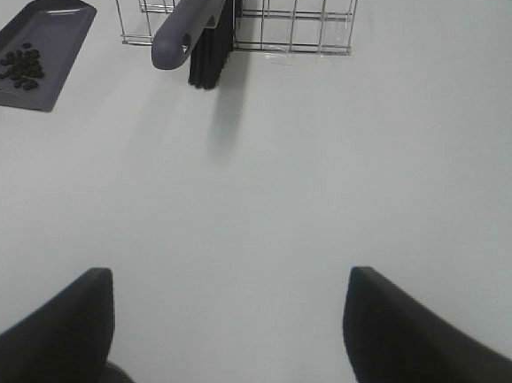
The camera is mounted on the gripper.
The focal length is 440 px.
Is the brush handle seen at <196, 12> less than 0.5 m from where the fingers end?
Yes
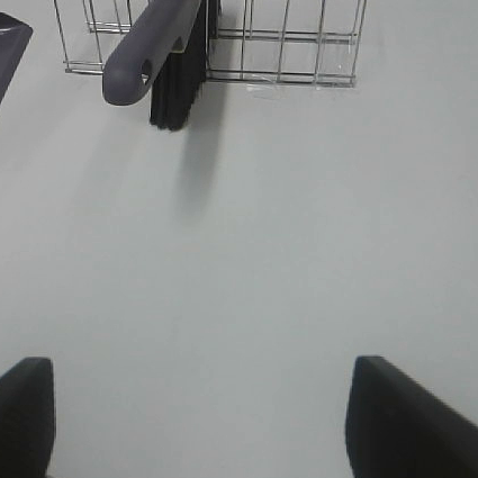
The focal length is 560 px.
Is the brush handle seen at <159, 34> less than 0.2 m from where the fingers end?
No
